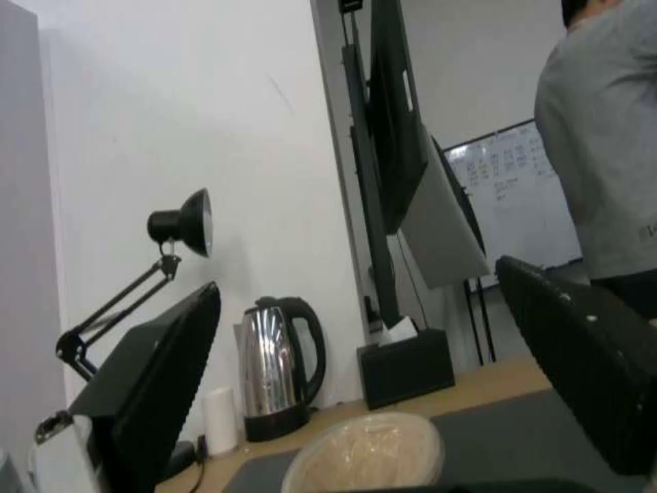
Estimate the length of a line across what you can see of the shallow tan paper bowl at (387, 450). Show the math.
True size ≈ 15.6 cm
Endpoints: (296, 456), (444, 447)
Size in the image = sqrt((444 - 296)^2 + (456 - 447)^2) = 148 px
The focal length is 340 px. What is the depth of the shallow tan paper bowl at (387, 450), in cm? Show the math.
Distance = focal length * true size / size in the image = 340 * 15.6 / 148 = 35.8 cm
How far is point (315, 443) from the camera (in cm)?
39.6
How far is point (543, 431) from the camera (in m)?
0.46
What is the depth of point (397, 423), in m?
0.41
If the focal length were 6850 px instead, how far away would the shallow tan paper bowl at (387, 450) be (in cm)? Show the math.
Distance = focal length * true size / size in the image = 6850 * 15.6 / 148 = 722.0 cm
